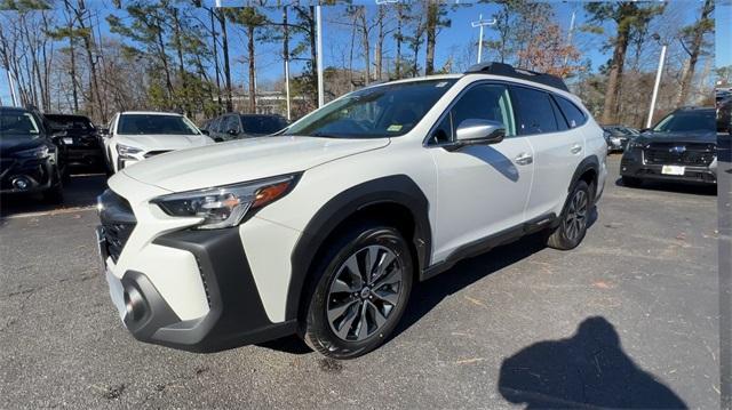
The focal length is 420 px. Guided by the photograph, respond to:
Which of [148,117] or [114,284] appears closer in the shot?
[114,284]

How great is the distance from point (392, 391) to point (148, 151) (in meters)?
6.39

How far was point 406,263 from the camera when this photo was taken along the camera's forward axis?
8.50ft

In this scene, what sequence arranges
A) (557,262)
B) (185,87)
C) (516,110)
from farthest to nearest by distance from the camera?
1. (185,87)
2. (557,262)
3. (516,110)

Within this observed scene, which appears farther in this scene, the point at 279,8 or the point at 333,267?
the point at 279,8

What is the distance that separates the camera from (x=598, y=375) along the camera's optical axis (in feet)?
7.74

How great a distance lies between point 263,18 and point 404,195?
21.7m

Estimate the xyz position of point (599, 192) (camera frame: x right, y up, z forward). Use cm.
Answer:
(276, 15, 494)

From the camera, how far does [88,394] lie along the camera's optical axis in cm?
214

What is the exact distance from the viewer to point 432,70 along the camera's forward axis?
22156 millimetres

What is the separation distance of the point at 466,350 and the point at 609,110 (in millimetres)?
30887

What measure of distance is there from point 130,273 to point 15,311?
1866 millimetres

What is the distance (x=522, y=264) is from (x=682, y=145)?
5.62 meters

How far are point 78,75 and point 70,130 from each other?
24660 mm

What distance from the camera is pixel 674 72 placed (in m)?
29.4

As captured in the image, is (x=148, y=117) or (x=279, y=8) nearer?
(x=148, y=117)

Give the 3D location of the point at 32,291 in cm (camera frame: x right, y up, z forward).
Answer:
(-266, -69, 333)

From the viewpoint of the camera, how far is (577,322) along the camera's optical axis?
2949mm

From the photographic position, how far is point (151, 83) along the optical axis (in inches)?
1035

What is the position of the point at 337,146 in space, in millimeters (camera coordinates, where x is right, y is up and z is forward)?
(-163, 340, 2439)

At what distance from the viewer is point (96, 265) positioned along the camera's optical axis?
12.8ft

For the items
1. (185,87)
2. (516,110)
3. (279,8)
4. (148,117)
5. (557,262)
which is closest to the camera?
(516,110)

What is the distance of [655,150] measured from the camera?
25.9ft
